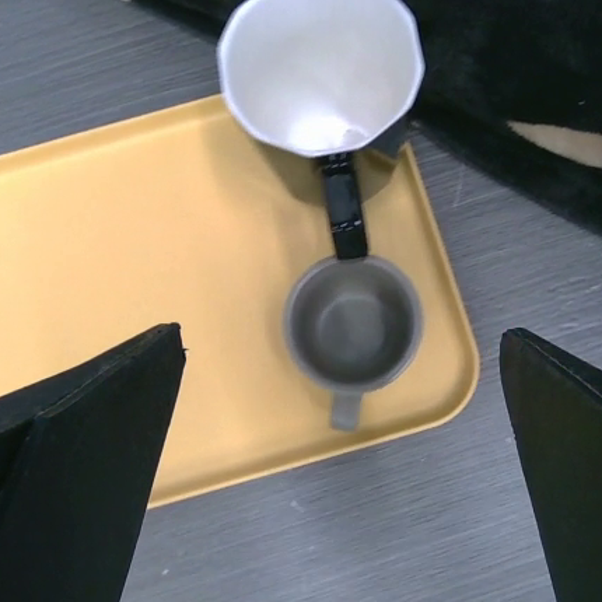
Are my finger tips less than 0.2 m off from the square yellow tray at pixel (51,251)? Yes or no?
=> No
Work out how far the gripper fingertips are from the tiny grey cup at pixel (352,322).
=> 15.4 cm, roughly.
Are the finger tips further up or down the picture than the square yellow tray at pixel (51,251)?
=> In the picture, the finger tips appear further down.
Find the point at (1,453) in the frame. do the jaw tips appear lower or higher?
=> In the frame, the jaw tips appear higher than the point at (1,453).
